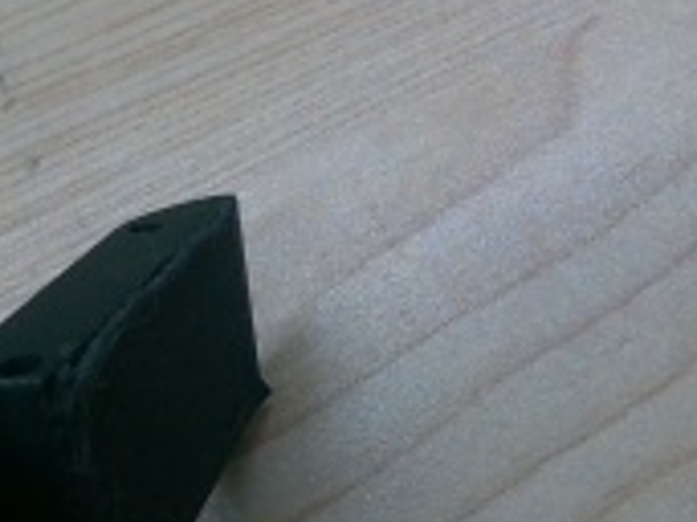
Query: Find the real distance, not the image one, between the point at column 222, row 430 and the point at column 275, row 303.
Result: 2.3 cm.
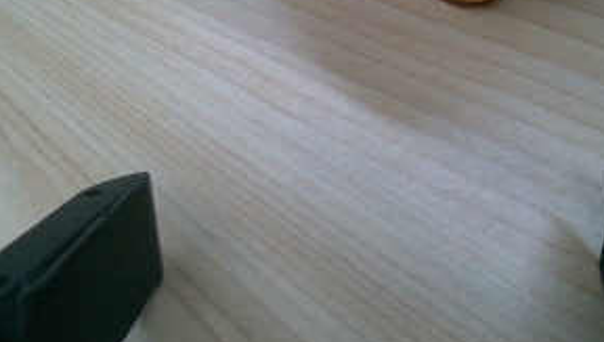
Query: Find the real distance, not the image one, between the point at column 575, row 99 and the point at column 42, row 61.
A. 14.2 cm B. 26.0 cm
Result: A
